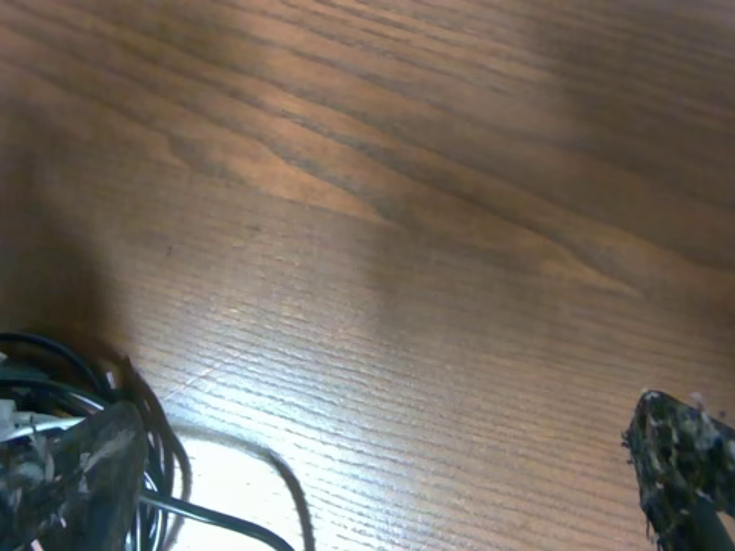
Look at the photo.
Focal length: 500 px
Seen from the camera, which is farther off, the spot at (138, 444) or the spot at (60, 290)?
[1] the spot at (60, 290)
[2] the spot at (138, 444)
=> 1
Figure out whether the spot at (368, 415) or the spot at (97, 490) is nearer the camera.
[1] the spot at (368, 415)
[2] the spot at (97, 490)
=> 2
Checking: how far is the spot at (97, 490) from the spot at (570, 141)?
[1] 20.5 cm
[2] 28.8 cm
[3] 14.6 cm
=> 1
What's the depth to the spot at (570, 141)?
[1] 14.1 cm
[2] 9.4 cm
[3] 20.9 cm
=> 3
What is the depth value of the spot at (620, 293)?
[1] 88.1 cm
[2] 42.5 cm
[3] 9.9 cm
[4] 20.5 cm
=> 4
